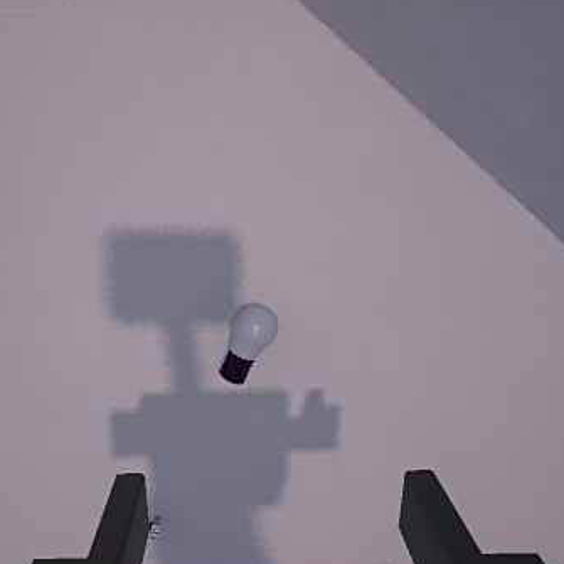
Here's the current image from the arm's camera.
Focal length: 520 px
Depth reading at the bulb near (248, 340)? Tell me briefly.
Roughly 23.6 cm.
How long would a straight line from the surface at (386, 120) to the bulb near (248, 340) be? Tell me briefly.
I'd say 11.7 cm.
Looking at this photo, what's the depth of the surface at (186, 135)? Tell me briefly.
The surface at (186, 135) sits about 23.1 cm away.
depth check: the surface at (386, 120) vs the surface at (366, 510), which is farther
Tell me briefly.
The surface at (366, 510) is farther.
The surface at (34, 83) vs the surface at (440, 73): is the first one farther from the camera?
no
